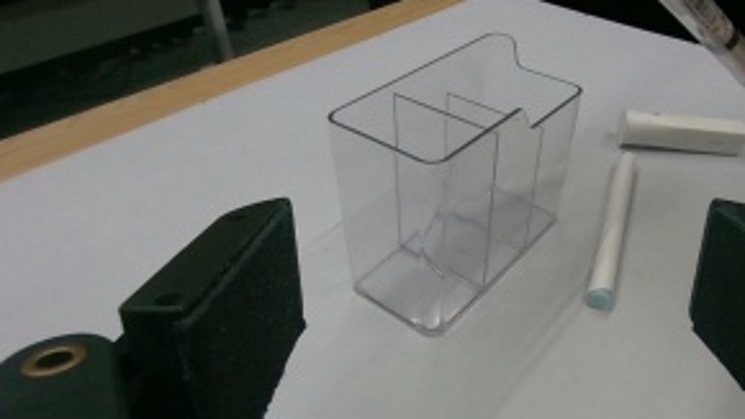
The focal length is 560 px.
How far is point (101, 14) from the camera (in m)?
1.528
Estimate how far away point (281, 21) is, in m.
2.377
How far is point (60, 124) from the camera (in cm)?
46.2
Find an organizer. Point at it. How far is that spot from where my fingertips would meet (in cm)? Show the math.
Where the fingertips would meet: pixel (507, 269), depth ~ 11.2 cm
Organizer: pixel (435, 230), depth ~ 23.5 cm
Forward = object depth - fingertip depth = 23.5 - 11.2 = 12.3 cm
Right of the fingertips ~ -1.9 cm
Down from the fingertips ~ -1.5 cm
Distance = sqrt(forward**2 + right**2 + down**2) = sqrt(12.3**2 + (-1.9)**2 + (-1.5)**2) = 12.5 cm
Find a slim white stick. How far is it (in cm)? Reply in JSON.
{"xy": [607, 260], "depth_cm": 30.7}
